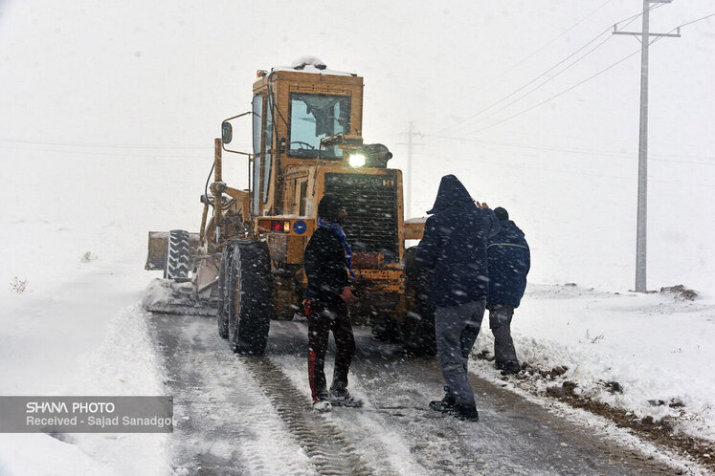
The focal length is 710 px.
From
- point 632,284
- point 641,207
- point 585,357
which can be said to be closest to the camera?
point 585,357

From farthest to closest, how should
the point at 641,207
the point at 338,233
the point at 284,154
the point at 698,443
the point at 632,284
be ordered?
the point at 632,284 → the point at 641,207 → the point at 284,154 → the point at 338,233 → the point at 698,443

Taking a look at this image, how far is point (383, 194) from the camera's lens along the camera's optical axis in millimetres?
8227

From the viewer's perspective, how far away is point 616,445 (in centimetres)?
512

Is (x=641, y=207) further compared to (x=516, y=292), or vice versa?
(x=641, y=207)

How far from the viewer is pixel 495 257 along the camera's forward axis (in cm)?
781

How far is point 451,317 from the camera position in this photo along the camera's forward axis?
19.0 feet

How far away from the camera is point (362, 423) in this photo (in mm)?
5523

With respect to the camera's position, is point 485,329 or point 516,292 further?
point 485,329

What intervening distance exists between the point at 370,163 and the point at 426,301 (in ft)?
5.84

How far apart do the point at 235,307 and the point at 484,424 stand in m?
3.97

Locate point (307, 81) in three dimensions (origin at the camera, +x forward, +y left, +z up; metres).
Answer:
(9.52, 0.67, 2.11)

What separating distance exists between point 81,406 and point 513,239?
4.75 metres

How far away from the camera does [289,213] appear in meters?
9.09

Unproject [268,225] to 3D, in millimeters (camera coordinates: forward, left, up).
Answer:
(8031, 1011, 147)

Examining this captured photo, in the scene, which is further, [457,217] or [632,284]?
[632,284]

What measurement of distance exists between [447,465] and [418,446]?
0.39 meters

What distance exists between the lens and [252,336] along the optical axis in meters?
8.08

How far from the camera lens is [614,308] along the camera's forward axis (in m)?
13.5

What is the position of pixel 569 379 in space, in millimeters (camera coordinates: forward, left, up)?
(6844, -2057, -1376)

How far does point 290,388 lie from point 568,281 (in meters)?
22.2

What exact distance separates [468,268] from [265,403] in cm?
205

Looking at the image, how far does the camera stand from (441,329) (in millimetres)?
5832
